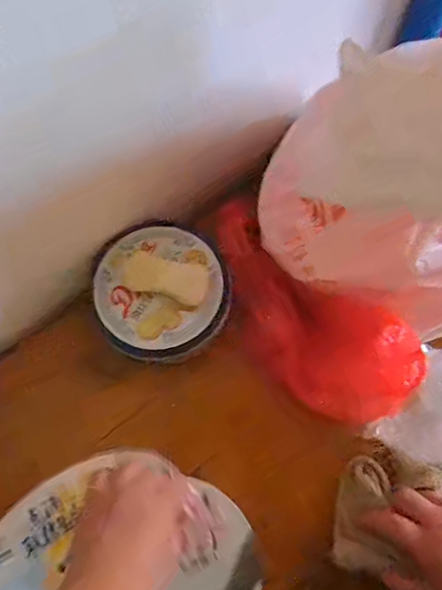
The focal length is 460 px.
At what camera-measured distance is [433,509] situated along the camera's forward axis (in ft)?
1.386

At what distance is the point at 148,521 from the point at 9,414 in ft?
0.733

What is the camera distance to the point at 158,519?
1.295 feet

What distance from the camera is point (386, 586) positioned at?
1.355 feet

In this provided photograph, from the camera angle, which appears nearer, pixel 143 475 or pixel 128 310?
pixel 143 475

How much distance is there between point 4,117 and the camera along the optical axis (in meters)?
0.465

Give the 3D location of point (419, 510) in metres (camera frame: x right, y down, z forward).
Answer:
(0.183, 0.198, 0.426)

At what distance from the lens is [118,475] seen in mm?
403

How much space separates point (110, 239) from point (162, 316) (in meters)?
0.123

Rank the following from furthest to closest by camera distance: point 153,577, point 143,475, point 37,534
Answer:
point 37,534
point 143,475
point 153,577

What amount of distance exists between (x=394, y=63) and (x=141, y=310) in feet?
1.027

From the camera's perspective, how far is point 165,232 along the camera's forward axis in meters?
0.500

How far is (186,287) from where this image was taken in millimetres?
477

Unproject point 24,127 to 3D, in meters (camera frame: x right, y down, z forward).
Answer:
(-0.202, -0.173, 0.478)

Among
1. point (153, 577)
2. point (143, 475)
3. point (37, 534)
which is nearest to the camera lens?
point (153, 577)

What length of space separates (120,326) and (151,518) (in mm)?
180

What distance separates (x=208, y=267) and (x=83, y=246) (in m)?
0.149

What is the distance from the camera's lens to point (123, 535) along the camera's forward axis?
1.232 feet

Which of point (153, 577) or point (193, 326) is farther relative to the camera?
point (193, 326)

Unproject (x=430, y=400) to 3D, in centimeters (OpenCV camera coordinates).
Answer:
(22.0, 11.1, 48.7)

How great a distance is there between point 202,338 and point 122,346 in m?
0.082

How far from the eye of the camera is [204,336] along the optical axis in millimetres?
470

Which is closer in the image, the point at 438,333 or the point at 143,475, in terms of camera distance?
the point at 143,475
